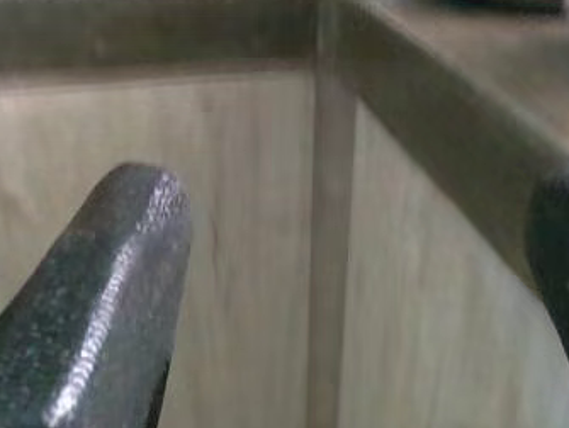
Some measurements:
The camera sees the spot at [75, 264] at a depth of 3 inches.
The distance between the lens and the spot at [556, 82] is 14 inches.
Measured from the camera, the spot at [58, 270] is 3 inches away.
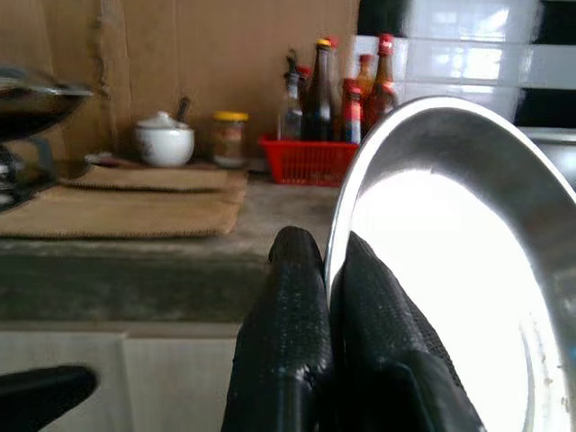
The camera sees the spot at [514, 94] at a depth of 34 inches.
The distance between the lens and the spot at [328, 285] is 3 inches.
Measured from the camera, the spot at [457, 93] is 34 inches away.
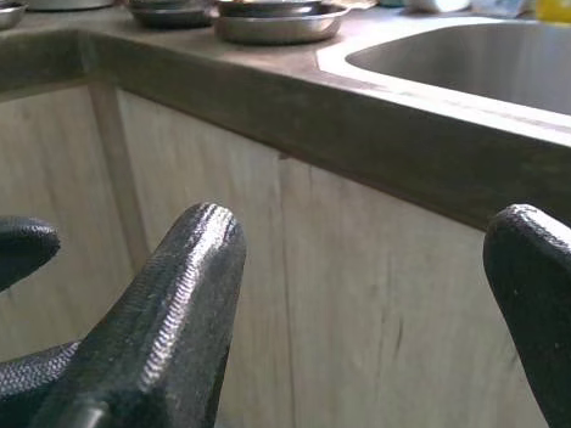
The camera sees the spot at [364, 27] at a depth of 27 inches.
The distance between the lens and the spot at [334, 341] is 23 inches.
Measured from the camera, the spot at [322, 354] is 25 inches away.
